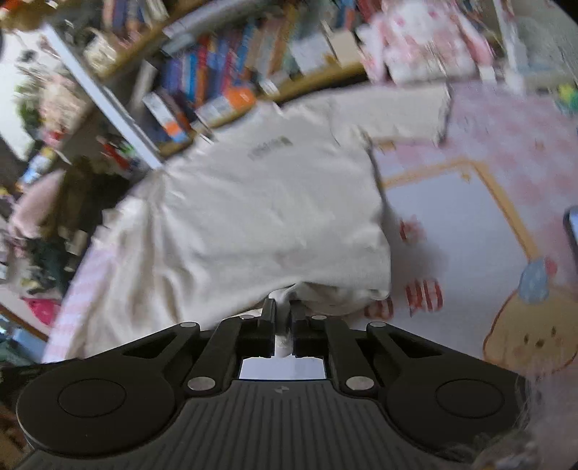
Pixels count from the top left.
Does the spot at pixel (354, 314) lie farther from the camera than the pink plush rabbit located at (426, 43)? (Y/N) N
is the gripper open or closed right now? It's mostly closed, with the fingertips pinching a fold of cloth.
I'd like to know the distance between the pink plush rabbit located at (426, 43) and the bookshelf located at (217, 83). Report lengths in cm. About 47.6 centimetres
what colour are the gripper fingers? The gripper fingers are black.
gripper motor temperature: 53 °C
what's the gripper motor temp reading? The gripper motor is reading 53 °C.
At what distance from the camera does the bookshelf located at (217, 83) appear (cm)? About 56.7 centimetres
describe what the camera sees A black gripper pinches a pale grey cloth spread over a pink and white surface with cartoon prints, with rows of books and a pink plush toy behind it.
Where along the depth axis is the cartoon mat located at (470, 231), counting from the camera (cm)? About 18.6 centimetres
